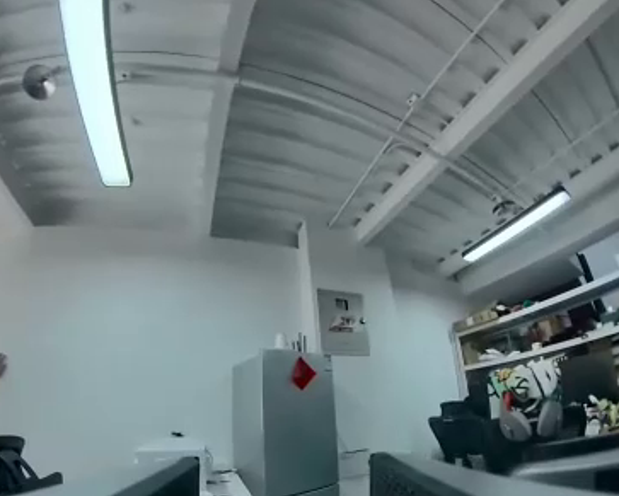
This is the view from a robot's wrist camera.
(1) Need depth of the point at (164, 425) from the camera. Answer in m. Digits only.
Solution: 1.27
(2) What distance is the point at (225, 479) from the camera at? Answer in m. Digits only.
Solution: 0.95
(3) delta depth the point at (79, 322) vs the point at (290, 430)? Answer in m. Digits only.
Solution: 0.28
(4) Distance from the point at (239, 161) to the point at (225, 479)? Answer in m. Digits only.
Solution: 2.08
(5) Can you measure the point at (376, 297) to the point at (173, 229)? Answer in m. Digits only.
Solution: 1.92
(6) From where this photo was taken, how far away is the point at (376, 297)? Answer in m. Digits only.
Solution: 2.32
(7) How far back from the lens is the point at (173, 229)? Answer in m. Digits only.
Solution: 2.12
